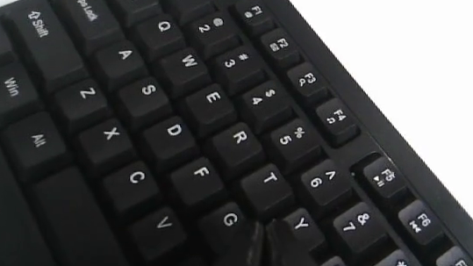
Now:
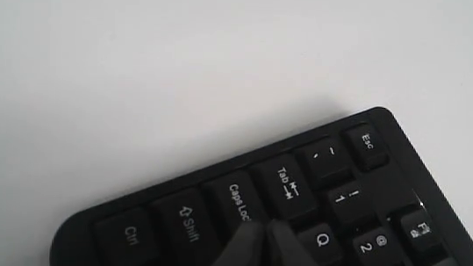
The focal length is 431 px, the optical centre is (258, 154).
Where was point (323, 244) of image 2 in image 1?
[164, 29]
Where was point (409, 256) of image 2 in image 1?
[245, 33]
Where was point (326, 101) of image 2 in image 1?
out of view
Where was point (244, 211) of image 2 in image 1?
[89, 10]
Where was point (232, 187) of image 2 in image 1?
out of view
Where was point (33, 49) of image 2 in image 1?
out of view
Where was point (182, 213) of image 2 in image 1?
[31, 16]
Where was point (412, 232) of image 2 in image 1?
[247, 13]
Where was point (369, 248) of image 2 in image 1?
[207, 28]
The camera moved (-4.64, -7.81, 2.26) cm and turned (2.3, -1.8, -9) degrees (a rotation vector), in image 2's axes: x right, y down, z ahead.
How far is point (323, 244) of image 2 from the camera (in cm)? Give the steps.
Same point in image 1: (164, 29)
Lens distortion: small
Without the rotation = (164, 29) rotated by (-2.3, 1.8, 9) degrees = (198, 36)
Shift in y = 36 - 244 = -208 px
Pixels from centre = 36 - 154 = -118 px
Depth = (focal length * move down - pixels from centre * move ahead) / shift = (431 * (-7.81) - (-118) * 2.26) / (-208) = (-3366.11 - (-266.68)) / (-208) = -3099.43 / (-208) = 14.9 cm
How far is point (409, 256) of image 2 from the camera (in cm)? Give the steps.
Same point in image 1: (245, 33)
Lens distortion: small
Without the rotation = (245, 33) rotated by (-2.3, 1.8, 9) degrees = (276, 52)
Shift in y = 52 - 256 = -204 px
Pixels from centre = 52 - 154 = -102 px
Depth = (focal length * move down - pixels from centre * move ahead) / shift = (431 * (-7.81) - (-102) * 2.26) / (-204) = (-3366.11 - (-230.52)) / (-204) = -3135.59 / (-204) = 15.4 cm
